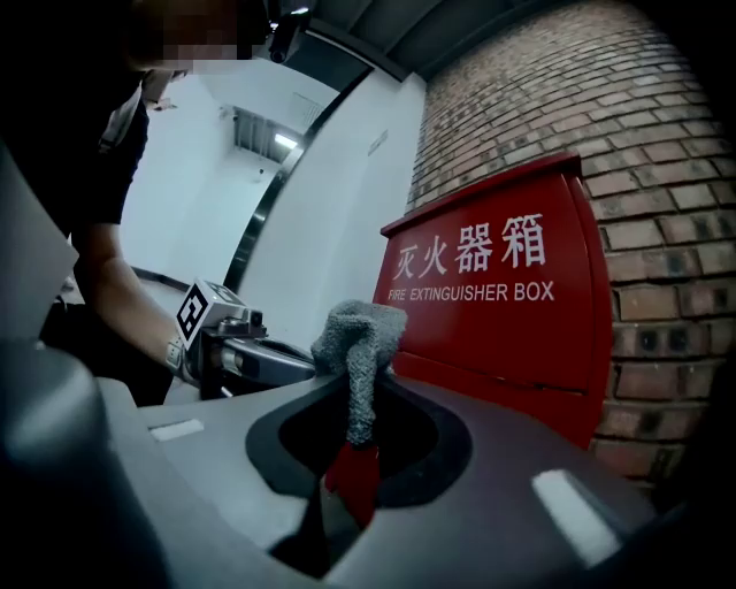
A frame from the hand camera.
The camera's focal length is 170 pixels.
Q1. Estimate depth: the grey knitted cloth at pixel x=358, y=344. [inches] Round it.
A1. The grey knitted cloth at pixel x=358, y=344 sits about 4 in away.

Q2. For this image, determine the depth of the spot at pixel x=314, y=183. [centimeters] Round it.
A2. 64 cm, roughly.

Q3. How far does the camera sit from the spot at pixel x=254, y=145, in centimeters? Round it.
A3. I'd estimate 227 cm.

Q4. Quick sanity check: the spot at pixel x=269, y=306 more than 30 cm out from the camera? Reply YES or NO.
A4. YES

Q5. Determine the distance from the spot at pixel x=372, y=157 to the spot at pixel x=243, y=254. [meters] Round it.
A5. 0.73 m or so.

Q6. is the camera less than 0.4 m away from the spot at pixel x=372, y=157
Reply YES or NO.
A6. NO

